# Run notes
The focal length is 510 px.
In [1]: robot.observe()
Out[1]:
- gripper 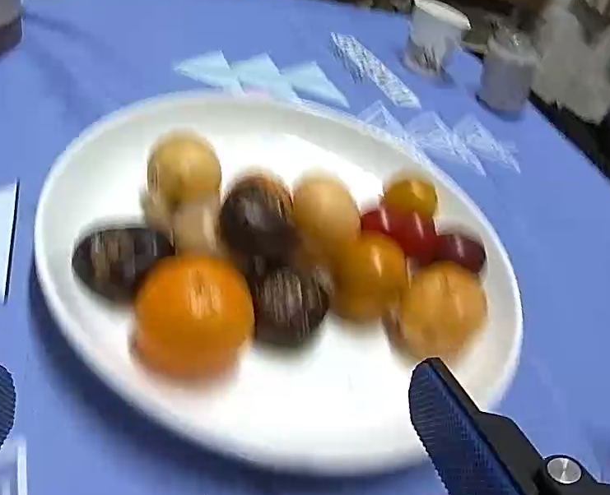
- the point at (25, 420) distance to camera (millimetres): 171
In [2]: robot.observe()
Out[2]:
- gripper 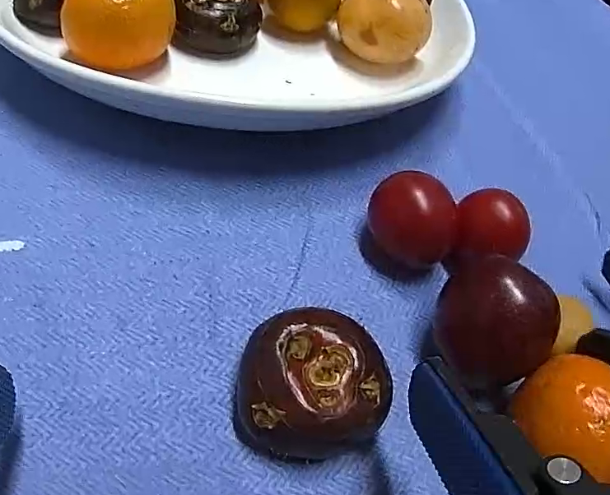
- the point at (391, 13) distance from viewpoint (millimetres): 206
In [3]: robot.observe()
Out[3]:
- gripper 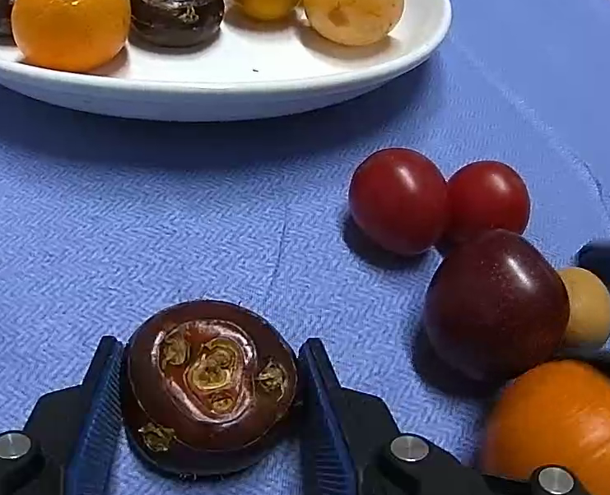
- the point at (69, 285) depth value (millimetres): 132
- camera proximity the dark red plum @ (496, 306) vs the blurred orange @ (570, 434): blurred orange
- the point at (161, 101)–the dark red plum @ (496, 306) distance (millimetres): 108
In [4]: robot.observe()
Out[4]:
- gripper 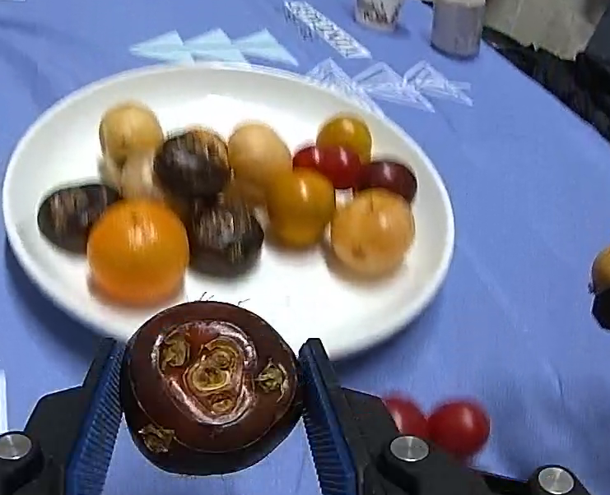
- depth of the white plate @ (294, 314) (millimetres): 250
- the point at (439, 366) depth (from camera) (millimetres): 252
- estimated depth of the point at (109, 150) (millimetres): 269
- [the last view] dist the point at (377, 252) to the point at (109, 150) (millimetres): 159
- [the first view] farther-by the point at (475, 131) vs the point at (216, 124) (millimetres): 177
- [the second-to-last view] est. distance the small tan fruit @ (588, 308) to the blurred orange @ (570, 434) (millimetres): 54
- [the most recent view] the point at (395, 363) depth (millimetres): 249
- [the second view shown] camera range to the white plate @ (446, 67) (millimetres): 209
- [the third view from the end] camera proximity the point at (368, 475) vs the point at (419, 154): point at (368, 475)
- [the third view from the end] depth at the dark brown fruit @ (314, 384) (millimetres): 123
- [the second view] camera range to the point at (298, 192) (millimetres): 186
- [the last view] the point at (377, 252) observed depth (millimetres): 256
